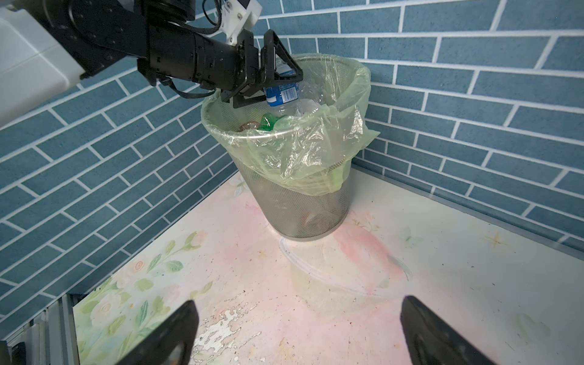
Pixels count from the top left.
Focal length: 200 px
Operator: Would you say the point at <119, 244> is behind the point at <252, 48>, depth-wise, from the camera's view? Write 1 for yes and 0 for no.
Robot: 1
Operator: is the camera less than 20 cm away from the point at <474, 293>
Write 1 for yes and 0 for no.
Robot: 0
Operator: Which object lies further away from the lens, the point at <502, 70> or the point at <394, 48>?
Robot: The point at <394, 48>
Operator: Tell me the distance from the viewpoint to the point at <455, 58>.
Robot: Around 32.4 cm
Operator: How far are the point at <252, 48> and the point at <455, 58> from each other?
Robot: Around 31.4 cm
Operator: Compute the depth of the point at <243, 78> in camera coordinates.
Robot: Around 28.7 cm
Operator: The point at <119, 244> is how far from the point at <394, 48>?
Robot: Around 79.2 cm
